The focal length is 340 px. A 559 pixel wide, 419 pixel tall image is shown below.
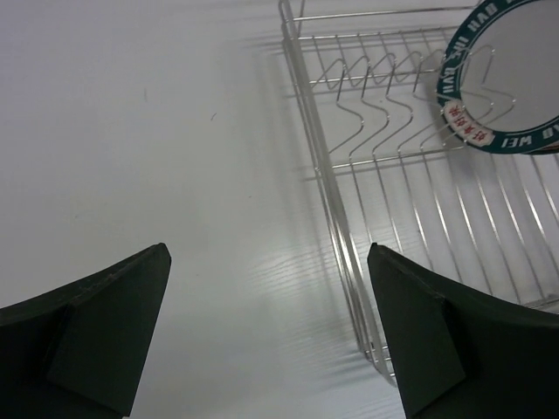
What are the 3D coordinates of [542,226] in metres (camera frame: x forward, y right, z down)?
(0.425, 0.327, 0.021)

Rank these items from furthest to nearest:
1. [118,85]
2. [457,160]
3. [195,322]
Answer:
[457,160], [118,85], [195,322]

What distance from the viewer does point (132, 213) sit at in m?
0.357

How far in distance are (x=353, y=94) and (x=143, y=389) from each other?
40.3cm

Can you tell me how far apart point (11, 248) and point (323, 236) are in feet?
1.031

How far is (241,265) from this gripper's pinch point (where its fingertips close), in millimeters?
218

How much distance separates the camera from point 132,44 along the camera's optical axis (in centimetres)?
40.8

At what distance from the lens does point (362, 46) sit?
18.05 inches

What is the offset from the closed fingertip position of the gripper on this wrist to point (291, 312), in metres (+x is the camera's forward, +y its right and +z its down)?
(0.205, 0.016, 0.088)

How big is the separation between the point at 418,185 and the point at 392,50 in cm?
19.6

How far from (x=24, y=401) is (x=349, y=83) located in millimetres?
445

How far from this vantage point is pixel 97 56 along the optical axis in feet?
1.303

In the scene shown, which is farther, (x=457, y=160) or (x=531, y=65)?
(x=457, y=160)

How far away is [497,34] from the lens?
0.381 m

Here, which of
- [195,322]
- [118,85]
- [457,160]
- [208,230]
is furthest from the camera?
[457,160]

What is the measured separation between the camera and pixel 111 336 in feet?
0.322

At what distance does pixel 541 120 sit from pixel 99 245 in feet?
1.532

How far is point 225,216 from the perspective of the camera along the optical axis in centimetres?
37.1

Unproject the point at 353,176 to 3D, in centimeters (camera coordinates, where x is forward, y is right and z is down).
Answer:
(40.5, 8.3, -3.9)

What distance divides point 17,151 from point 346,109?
0.370 m

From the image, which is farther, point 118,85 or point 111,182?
point 118,85

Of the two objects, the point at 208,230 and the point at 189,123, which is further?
the point at 189,123

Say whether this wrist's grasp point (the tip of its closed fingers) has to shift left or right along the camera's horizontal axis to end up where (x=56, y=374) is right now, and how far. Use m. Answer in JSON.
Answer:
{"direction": "left", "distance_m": 0.043}

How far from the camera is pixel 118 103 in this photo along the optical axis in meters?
0.386

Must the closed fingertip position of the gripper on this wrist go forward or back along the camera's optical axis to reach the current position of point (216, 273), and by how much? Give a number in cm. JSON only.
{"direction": "forward", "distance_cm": 20.5}

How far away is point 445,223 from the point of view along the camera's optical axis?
15.99 inches

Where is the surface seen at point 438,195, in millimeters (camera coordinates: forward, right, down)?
(415, 189, -17)
